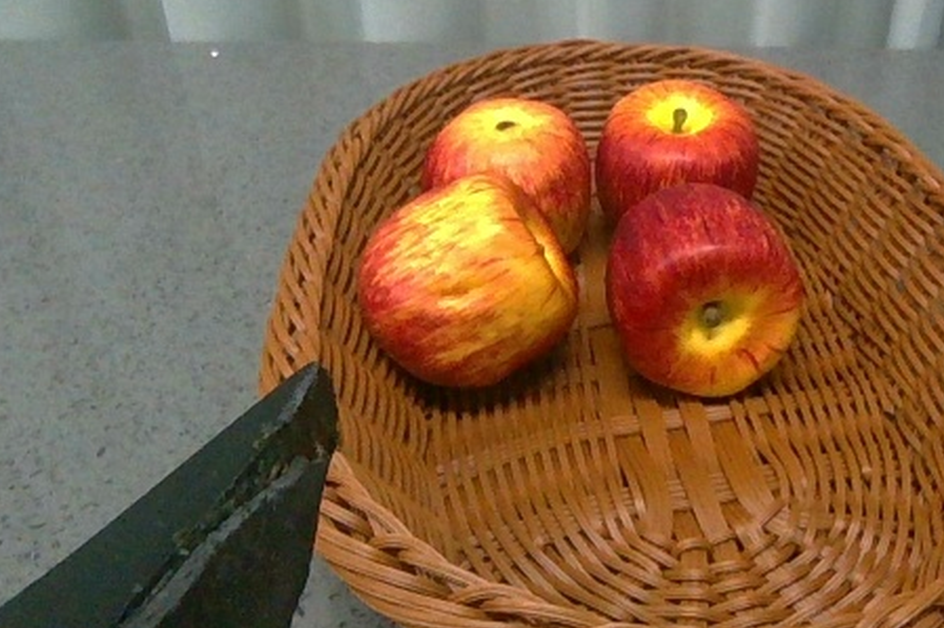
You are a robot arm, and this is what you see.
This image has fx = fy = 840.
Prompt: How far forward must the end effector still travel before its fingertips come level with the wicker basket located at (831, 526)? Round it. Use a full sentence.
Response: The along-axis distance from the fingertips to the wicker basket located at (831, 526) works out to 0.09 m.

Prompt: Operator check: the wicker basket located at (831, 526) left or right of TCP? Use a full sentence.
Response: Horizontally, the wicker basket located at (831, 526) is offset from the gripper to the right.

Prompt: In the robot's wrist image, does the tool tip move up or down to aim at the wicker basket located at (831, 526)? Use a full sentence.
Response: In my own camera frame, to point at the wicker basket located at (831, 526) I have to go down.

